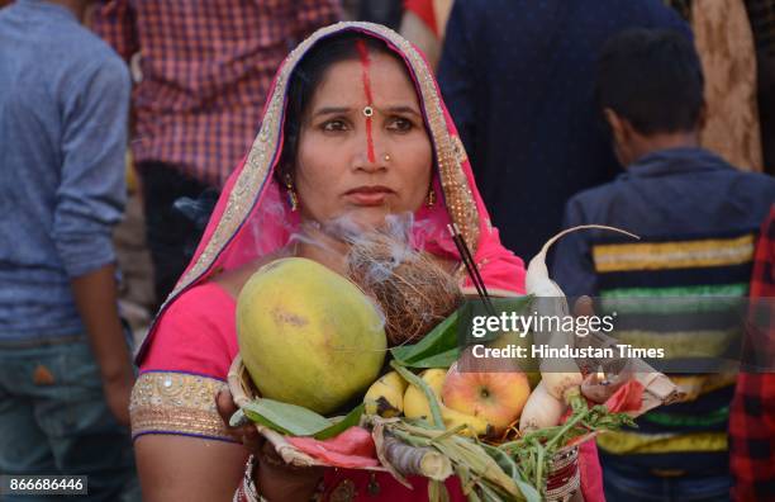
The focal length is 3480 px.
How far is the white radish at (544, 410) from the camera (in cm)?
283.4
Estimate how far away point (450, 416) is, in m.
2.843
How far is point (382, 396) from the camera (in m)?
2.856
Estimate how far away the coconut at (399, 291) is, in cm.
293.3
